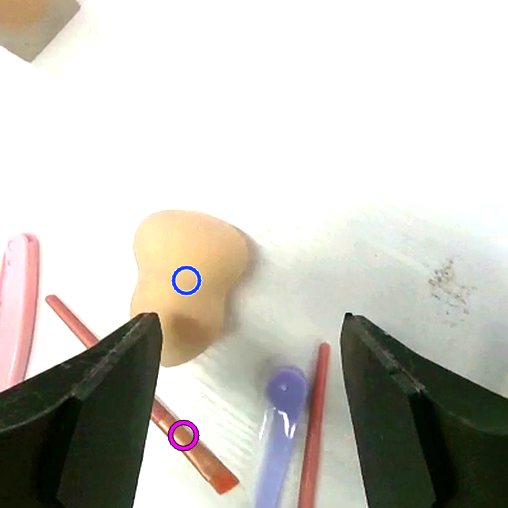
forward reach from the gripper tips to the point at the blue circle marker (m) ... 0.016
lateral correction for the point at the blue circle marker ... left
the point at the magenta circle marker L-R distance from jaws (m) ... left: 0.025
